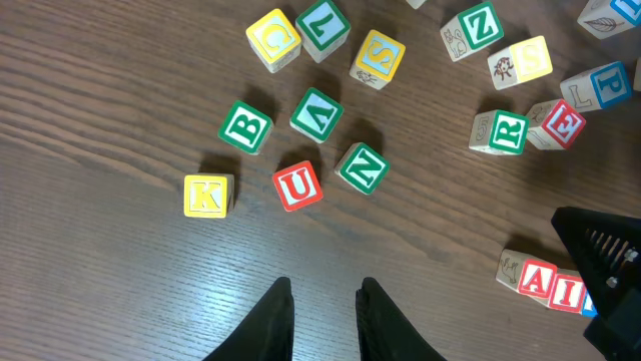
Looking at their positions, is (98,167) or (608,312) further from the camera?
(98,167)

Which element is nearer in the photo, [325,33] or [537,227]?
[325,33]

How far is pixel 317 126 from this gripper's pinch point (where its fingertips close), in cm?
16.1

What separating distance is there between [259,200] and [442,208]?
0.157 metres

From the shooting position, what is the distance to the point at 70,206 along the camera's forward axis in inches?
10.02

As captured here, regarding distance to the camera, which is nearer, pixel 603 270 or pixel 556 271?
pixel 603 270

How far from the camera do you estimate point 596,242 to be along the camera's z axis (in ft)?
0.734

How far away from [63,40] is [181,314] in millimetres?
234

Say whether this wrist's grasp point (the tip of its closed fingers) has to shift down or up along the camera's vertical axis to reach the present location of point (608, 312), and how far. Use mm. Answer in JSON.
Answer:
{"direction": "down", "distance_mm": 41}

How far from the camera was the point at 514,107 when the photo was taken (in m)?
0.283

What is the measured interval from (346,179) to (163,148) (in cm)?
14.7

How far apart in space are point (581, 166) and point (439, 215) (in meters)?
0.141

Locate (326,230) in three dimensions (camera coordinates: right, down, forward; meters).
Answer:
(0.002, 0.041, 0.275)

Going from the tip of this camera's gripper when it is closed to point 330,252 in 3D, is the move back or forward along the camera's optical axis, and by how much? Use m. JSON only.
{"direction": "forward", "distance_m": 0.181}

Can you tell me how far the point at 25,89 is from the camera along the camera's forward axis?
0.808 ft

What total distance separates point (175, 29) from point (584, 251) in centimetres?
34.1

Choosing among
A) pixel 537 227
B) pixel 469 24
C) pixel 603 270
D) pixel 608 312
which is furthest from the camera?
pixel 537 227

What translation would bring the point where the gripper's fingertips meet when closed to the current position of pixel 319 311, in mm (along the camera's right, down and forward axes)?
(-2, 78, 184)

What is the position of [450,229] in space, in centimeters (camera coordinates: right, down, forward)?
(11.2, 4.2, 28.5)

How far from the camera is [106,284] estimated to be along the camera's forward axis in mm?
261

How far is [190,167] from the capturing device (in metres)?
0.261

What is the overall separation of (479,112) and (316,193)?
0.160 meters

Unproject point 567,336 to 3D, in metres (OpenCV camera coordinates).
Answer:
(0.230, 0.146, 0.303)

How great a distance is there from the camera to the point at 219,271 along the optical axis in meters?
0.269

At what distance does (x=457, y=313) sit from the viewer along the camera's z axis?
291 mm

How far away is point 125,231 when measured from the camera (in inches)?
10.23

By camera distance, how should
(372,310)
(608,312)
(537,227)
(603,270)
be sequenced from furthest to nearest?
(537,227), (603,270), (608,312), (372,310)
